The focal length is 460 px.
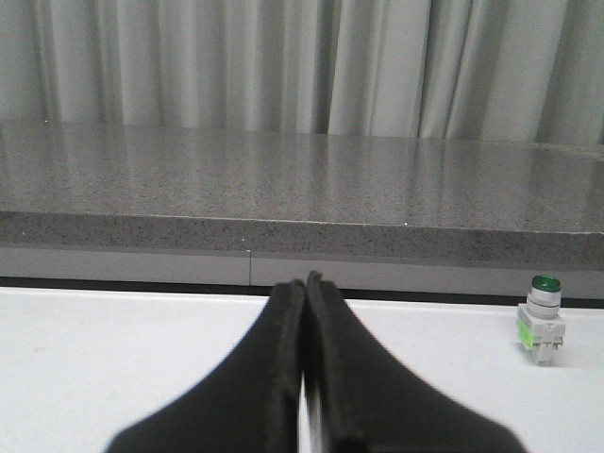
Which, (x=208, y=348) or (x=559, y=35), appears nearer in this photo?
(x=208, y=348)

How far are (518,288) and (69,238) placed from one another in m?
0.518

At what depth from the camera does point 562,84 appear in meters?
1.130

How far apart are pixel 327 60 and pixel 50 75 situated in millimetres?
642

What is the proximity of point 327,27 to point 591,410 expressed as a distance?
89.2cm

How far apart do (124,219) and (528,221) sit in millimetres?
459

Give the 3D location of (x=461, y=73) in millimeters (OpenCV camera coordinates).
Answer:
(358, -300, 1054)

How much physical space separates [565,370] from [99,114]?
3.555 ft

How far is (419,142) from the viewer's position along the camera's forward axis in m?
1.025

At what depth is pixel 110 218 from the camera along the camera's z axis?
0.516m

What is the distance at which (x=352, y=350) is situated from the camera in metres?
0.083

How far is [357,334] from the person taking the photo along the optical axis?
0.091m

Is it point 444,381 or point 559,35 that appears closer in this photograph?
point 444,381

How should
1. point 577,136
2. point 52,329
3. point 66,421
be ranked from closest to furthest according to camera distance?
point 66,421 < point 52,329 < point 577,136

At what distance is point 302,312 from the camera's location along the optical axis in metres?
0.106

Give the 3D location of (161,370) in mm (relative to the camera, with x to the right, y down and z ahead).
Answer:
(-126, 147, 416)

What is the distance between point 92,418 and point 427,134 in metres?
0.930

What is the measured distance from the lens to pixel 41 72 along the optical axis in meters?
1.091

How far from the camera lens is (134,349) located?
0.442m

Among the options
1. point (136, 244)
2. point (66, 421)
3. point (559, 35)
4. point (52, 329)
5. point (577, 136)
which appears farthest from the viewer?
point (577, 136)

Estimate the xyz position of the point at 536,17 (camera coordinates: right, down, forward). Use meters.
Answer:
(0.519, -0.418, 1.037)

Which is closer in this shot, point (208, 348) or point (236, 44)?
point (208, 348)

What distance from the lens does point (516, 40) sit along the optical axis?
1.062m
